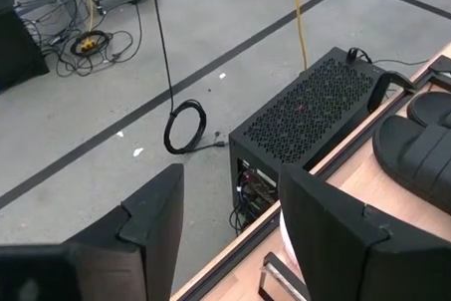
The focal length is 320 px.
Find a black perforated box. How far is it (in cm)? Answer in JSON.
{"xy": [299, 126], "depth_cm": 101.8}
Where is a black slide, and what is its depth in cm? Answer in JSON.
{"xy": [429, 156], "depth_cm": 40.5}
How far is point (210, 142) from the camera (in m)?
1.733
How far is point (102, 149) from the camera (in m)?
1.776
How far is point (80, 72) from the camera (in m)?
2.201
